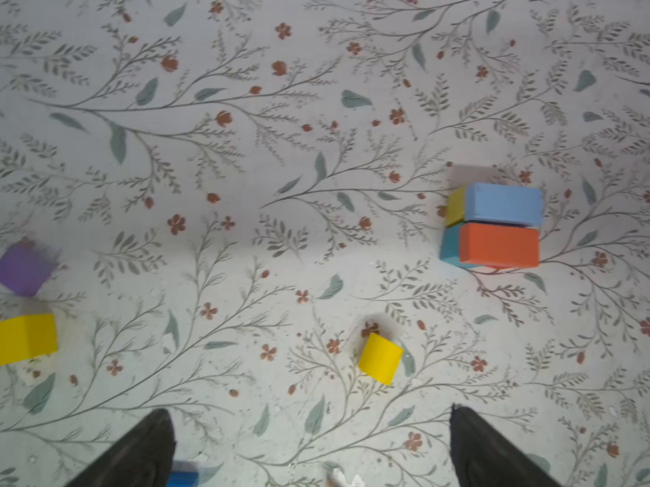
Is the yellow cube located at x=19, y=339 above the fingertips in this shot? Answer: yes
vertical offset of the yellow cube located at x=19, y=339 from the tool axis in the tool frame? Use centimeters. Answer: down: 6.1
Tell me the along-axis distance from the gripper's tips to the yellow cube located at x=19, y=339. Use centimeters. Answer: 11.0
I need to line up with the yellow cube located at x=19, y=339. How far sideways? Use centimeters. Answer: left: 21.8
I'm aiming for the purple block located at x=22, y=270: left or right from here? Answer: left
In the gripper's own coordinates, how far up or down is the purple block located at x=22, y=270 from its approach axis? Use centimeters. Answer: down: 2.7
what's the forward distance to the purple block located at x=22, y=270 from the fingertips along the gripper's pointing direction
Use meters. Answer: 0.150
